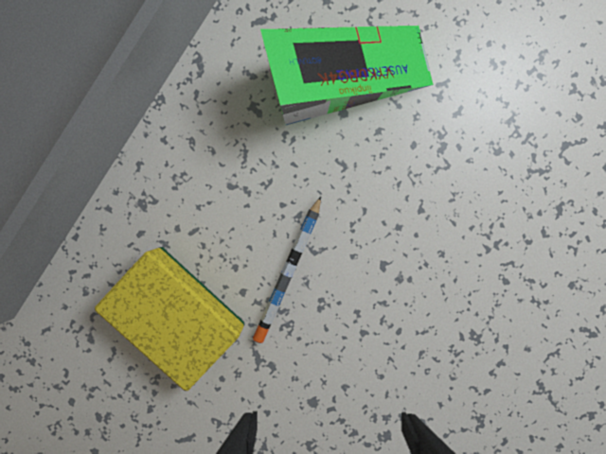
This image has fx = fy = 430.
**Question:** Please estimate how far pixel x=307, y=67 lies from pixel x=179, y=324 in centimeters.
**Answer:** 19.2 cm.

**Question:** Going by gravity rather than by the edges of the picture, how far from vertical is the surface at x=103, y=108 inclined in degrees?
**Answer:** 0°.

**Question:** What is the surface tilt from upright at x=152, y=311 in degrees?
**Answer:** 90°.

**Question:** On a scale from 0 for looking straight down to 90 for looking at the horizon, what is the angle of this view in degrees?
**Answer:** 4°.

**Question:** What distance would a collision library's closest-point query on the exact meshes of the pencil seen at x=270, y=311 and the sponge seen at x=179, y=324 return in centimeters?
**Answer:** 0.9 cm.

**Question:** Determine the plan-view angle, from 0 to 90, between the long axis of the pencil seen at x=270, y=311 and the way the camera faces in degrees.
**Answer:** 22°.

